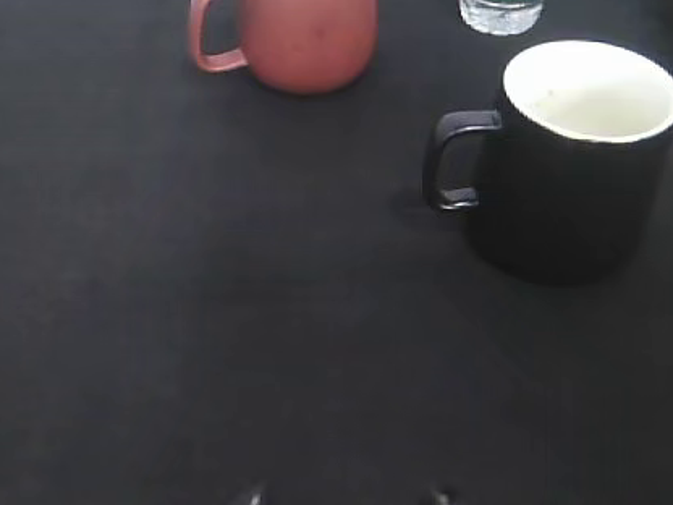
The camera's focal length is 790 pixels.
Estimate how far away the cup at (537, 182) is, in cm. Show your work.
Physical size ≈ 11.0 cm
Edges: (510, 270), (582, 42)
Size in the image = √((582 − 510)² + (270 − 42)²) = 239 px
Distance from the camera = focal length × physical size / size in the image = 790 × 11.0 / 239 = 36.4 cm
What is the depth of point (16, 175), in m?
0.443
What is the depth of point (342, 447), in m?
0.324
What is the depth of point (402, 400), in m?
0.341
